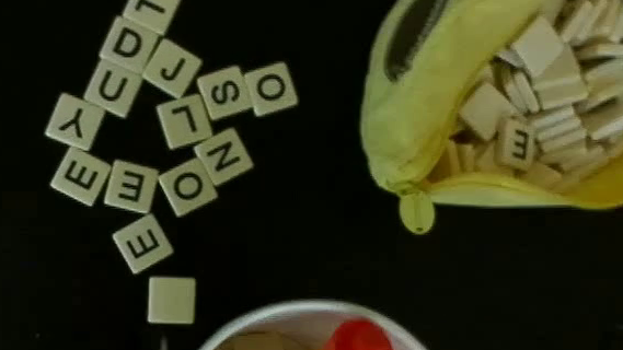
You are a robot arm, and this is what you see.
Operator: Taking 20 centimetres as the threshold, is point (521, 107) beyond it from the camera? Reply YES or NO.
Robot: YES
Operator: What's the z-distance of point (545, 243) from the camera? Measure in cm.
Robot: Somewhere near 35.7 centimetres.
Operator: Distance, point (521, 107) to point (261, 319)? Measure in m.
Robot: I'd say 0.172 metres.
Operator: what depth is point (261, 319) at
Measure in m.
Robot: Roughly 0.220 metres from the viewpoint.
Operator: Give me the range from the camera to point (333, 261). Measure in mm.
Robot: 336 millimetres or so.
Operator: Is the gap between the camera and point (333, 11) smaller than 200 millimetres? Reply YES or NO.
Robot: NO
